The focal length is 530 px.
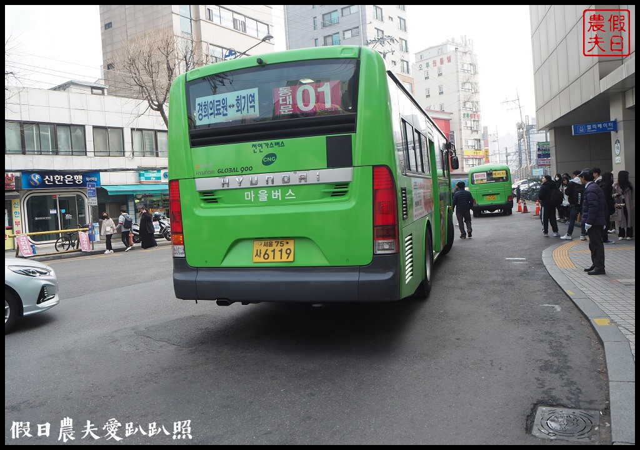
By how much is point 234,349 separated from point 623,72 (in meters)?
12.4

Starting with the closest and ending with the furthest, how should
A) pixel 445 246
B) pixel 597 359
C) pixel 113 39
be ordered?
pixel 597 359, pixel 445 246, pixel 113 39

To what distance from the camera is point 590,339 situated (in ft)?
17.9

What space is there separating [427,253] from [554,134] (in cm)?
2037

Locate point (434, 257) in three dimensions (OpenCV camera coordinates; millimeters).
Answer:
(1855, 534, 8586)

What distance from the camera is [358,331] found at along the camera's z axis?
237 inches

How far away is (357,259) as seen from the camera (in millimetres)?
5070

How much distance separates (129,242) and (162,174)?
35.1 ft

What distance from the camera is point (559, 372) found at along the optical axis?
4543mm

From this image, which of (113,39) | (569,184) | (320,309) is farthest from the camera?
(113,39)

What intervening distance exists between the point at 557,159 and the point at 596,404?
2336 centimetres

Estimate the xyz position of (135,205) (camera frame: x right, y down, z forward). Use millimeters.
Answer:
(-10662, -1104, 30578)

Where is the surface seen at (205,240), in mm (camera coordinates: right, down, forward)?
(-1196, 166, 5504)

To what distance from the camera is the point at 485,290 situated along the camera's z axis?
8.27 m

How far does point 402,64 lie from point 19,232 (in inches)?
2180

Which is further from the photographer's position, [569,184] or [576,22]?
[576,22]

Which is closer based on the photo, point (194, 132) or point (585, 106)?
point (194, 132)

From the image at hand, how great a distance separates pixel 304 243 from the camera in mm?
5223

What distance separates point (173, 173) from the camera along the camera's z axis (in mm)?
5699

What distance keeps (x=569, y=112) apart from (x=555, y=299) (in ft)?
48.7

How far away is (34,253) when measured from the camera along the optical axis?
1992 cm

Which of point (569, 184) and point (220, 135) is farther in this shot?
point (569, 184)

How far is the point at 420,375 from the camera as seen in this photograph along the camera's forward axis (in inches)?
179
